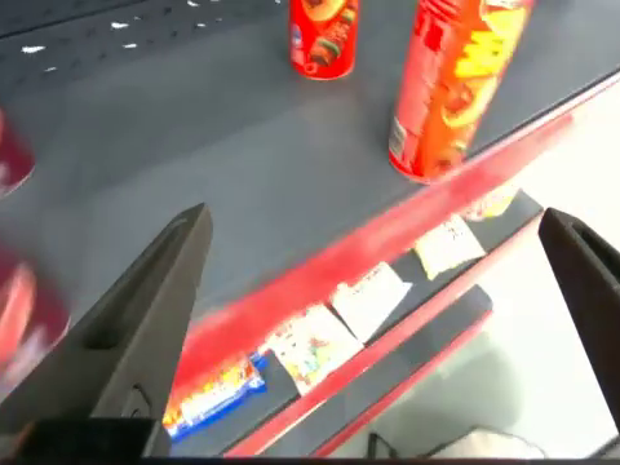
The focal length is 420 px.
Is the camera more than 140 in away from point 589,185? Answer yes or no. no
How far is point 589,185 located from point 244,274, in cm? 170.2 cm
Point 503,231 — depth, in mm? 829 mm
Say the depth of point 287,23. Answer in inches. 18.7 in
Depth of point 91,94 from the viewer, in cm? 40.7 cm
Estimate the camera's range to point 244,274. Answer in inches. 11.5 in
